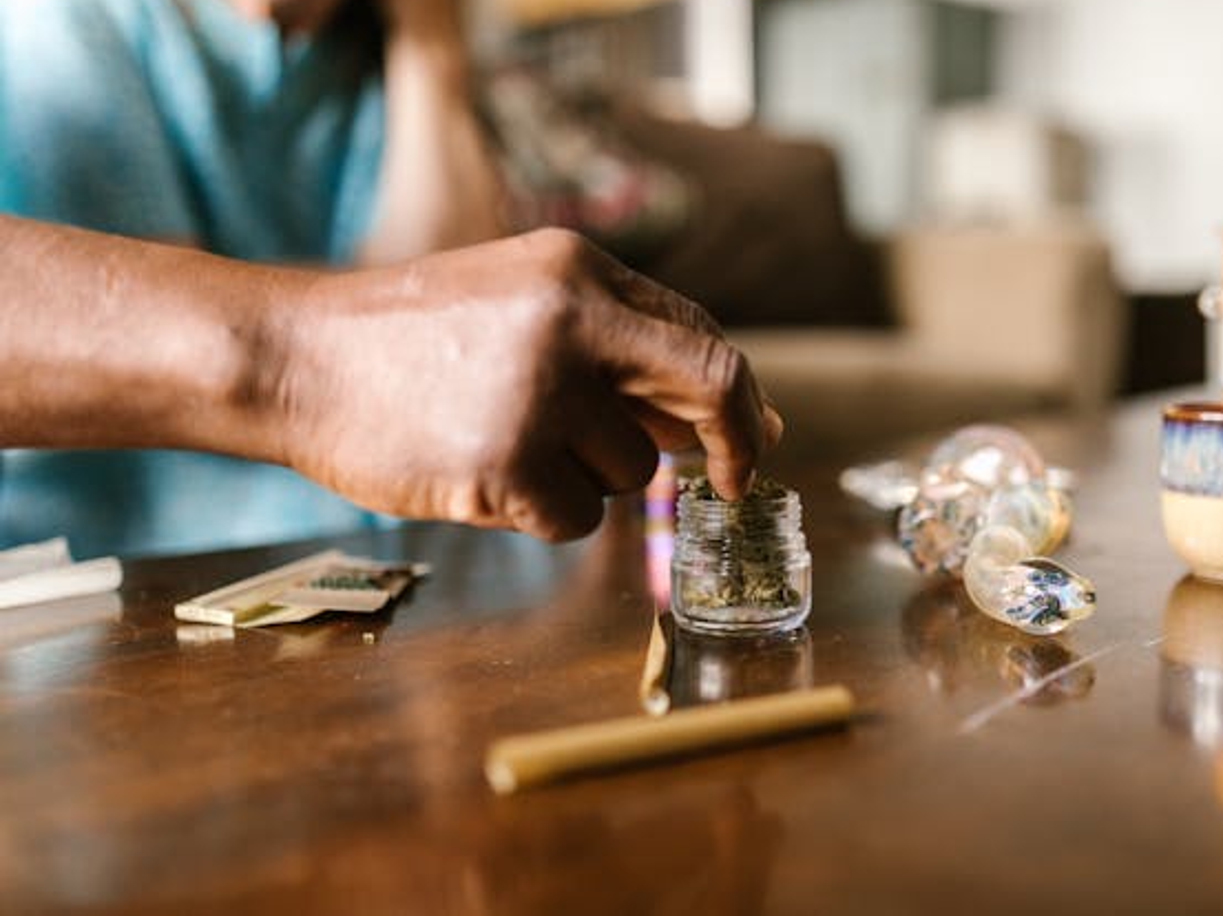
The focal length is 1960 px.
Prompt: Width of the glass jar please. Roughly is fine.
Response: The glass jar measures 2 inches across.

Prompt: What's the range from the camera to the glass jar? Roughly is fine.
Response: From the viewpoint of this photo, the glass jar is 28 inches away.

